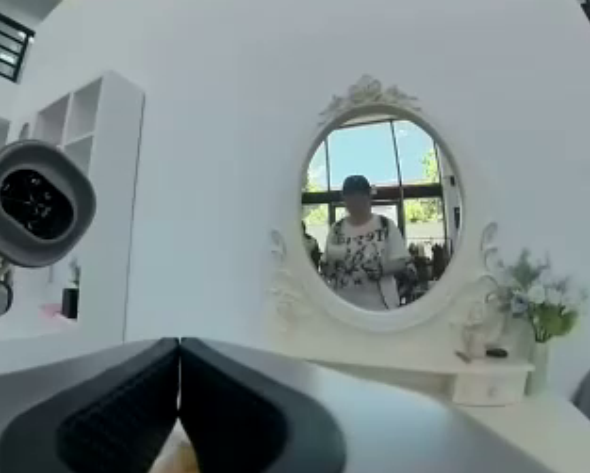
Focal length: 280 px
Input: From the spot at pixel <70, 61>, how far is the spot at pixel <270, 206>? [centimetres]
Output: 199cm
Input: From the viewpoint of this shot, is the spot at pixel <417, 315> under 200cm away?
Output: yes
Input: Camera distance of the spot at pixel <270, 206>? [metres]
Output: 0.92m
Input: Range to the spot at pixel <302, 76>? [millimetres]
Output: 916mm
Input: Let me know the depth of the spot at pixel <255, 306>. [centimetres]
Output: 92cm
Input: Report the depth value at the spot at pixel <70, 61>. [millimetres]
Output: 1401mm
